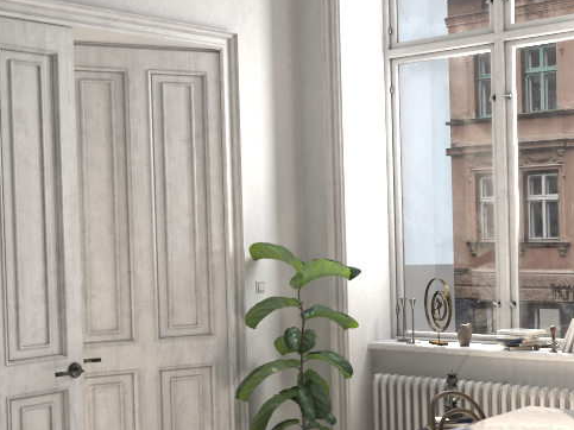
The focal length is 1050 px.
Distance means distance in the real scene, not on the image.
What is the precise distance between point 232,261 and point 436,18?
2095 millimetres

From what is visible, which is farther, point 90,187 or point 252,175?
point 252,175

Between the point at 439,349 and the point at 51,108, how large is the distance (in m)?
2.76

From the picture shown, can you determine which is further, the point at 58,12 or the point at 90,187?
the point at 90,187

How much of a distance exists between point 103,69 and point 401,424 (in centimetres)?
284

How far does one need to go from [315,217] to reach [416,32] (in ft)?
4.62

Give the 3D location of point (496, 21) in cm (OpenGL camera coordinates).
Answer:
(131, 120, -656)

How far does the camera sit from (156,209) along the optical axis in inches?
250

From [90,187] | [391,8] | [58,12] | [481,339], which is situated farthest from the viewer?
[391,8]

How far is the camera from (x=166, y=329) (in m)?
6.36

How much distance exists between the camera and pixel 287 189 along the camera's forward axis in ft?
22.7

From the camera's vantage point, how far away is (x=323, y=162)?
6909mm

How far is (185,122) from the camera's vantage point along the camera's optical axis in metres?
6.45

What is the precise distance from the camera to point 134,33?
19.7ft

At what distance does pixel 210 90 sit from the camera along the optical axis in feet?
21.3

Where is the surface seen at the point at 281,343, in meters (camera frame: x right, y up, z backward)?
(-0.04, -0.81, -6.64)

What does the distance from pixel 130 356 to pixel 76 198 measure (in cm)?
108

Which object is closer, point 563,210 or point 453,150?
point 563,210

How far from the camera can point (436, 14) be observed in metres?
6.92

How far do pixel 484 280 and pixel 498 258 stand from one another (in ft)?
0.62

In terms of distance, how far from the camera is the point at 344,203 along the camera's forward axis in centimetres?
680

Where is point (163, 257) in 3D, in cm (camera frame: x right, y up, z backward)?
(-74, -25, -636)

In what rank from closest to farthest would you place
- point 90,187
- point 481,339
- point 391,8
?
point 90,187, point 481,339, point 391,8
